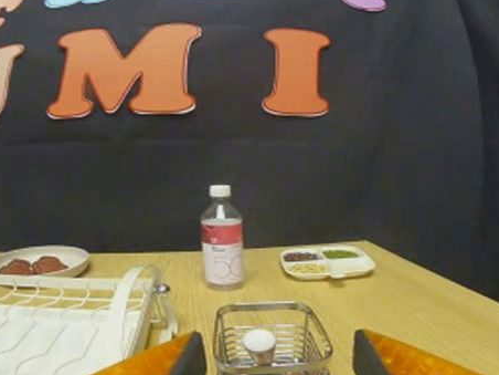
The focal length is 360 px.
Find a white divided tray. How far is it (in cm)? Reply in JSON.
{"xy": [328, 261], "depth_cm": 61.4}
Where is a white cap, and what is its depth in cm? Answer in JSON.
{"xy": [221, 193], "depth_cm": 50.0}
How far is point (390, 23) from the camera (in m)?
0.773
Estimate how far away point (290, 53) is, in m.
0.739
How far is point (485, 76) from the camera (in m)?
0.813
